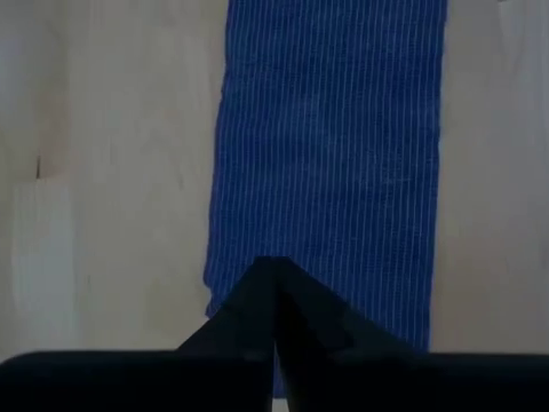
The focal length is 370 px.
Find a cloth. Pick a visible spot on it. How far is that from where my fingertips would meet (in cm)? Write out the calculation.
Where the fingertips would meet: at (274, 271), depth ≈ 10.9 cm
Cloth: at (324, 188), depth ≈ 17.0 cm
Forward = object depth - fingertip depth = 17.0 - 10.9 = 6.1 cm
Right of the fingertips ≈ 2.9 cm
Down from the fingertips ≈ -2.8 cm
Distance = √(forward² + right² + down²) = √(6.1² + 2.9² + (-2.8)²) = 7.3 cm
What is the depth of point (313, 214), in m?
0.171
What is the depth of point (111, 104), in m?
0.205
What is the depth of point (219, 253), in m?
0.181
